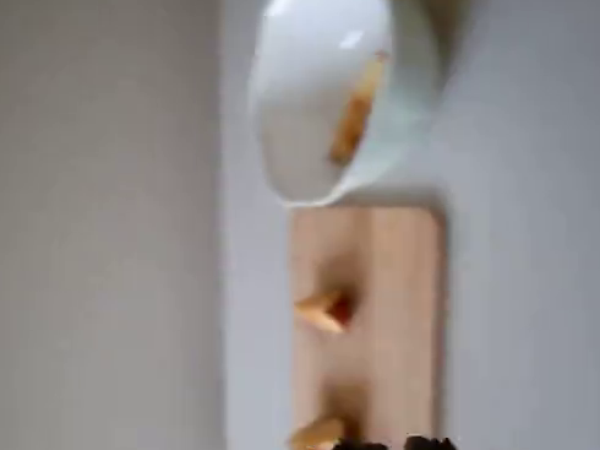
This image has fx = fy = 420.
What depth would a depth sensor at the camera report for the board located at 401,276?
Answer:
approximately 8.5 inches
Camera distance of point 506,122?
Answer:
approximately 6.9 inches
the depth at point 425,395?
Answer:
approximately 8.2 inches
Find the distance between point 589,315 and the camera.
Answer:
approximately 5.9 inches
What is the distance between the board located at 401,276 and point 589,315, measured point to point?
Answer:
approximately 3.3 inches
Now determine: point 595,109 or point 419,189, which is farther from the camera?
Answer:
point 419,189
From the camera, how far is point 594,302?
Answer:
approximately 5.9 inches
